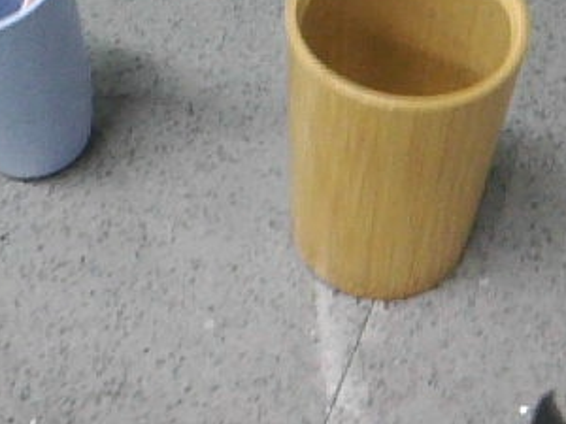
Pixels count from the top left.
Q: Camera-to-spot at <261, 46> range? Tell me briefly.
A: Its depth is about 48.5 centimeters.
Q: Camera-to-spot at <527, 163> range? Tell me briefly.
A: Its depth is about 43.9 centimeters.
Q: Camera-to-spot at <36, 206> range? Tell me briefly.
A: Its depth is about 43.1 centimeters.
Q: Camera-to-spot at <346, 347> range? Tell me briefly.
A: Its depth is about 38.6 centimeters.
Q: Camera-to-spot at <129, 87> range? Tell me briefly.
A: Its depth is about 47.1 centimeters.
Q: Camera-to-spot at <361, 402> range? Tell me briefly.
A: Its depth is about 37.3 centimeters.
Q: What depth does the camera see the spot at <419, 340> at? Tell me briefly.
A: 38.8 centimeters, roughly.
Q: What distance is there between the spot at <419, 340> and the spot at <36, 206>? Tell me briefly.
A: It comes to 18.4 centimeters.
